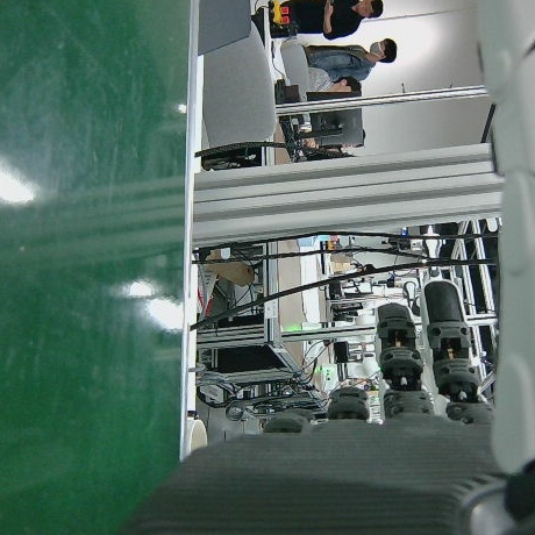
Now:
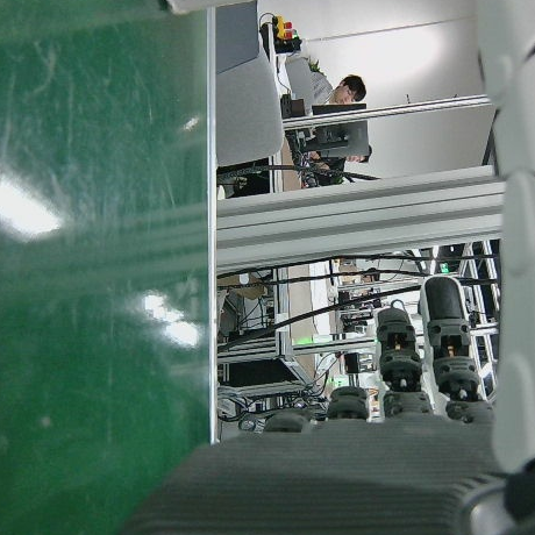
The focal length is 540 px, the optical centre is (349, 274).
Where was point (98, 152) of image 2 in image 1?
[72, 117]
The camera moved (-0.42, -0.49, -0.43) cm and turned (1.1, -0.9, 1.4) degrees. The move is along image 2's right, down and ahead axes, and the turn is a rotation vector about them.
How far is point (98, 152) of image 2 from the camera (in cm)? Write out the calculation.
In image 1: (72, 117)
Lens distortion: small
Corrected for the turn = (72, 117) rotated by (-1.1, 0.9, -1.4) degrees = (80, 136)
Parallax in x = 80 - 98 = -18 px
Pixels from centre = 80 - 349 = -269 px
Depth = (focal length · move right - pixels from centre · move ahead) / parallax = (540 · (-0.42) - (-269) · (-0.43)) / (-18) = (-226.8 - 115.67) / (-18) = -342.47 / (-18) = 19.0 cm
